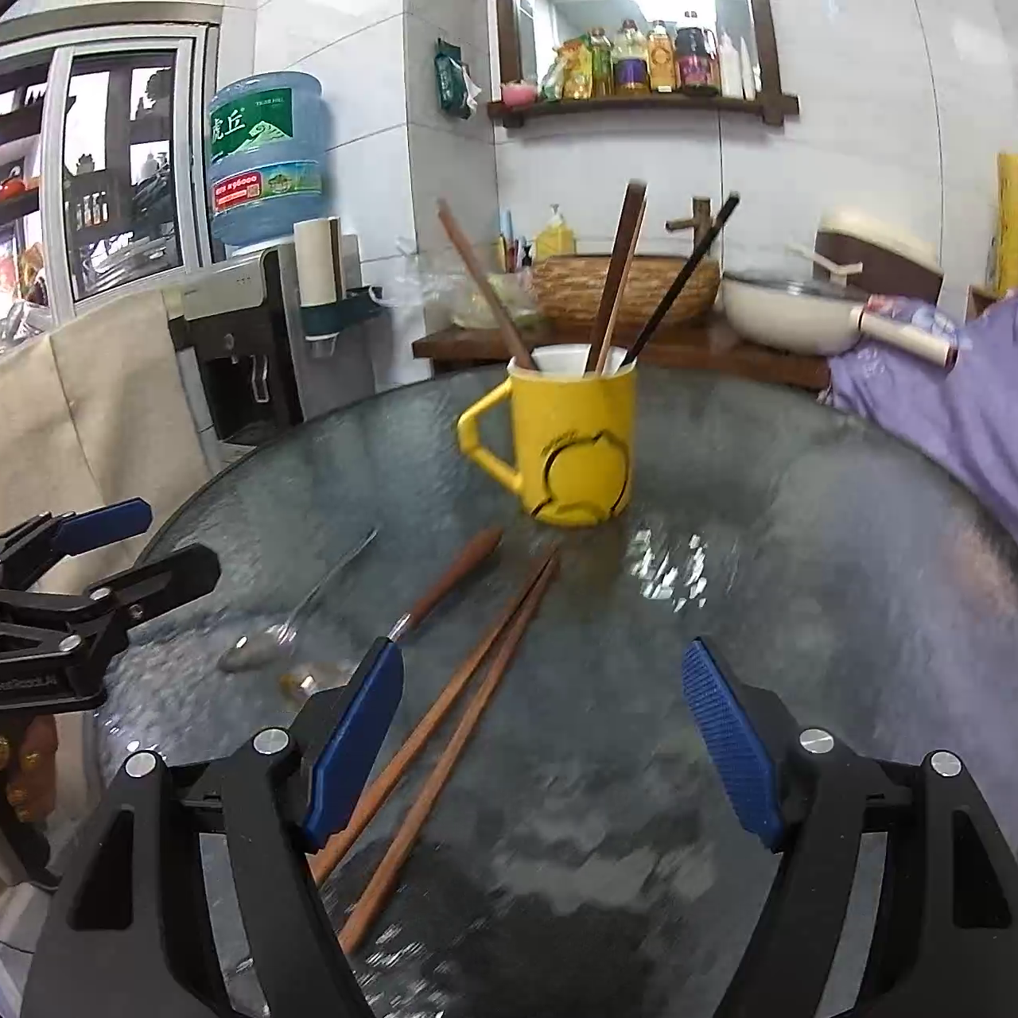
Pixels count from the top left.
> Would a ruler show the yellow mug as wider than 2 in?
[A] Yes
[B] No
[A]
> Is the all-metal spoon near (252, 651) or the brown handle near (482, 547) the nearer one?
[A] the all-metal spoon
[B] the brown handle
[A]
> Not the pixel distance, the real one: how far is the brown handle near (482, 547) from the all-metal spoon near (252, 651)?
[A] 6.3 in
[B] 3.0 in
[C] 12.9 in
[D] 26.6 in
[A]
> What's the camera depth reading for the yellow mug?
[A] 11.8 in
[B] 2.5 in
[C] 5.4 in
[A]
